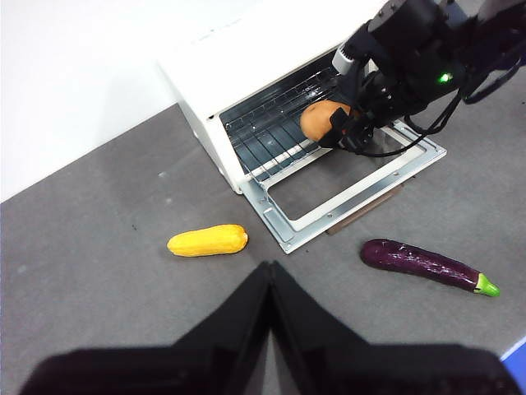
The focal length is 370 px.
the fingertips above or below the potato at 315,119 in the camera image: below
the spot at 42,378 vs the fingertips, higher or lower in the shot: lower
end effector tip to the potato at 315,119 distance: 18 inches
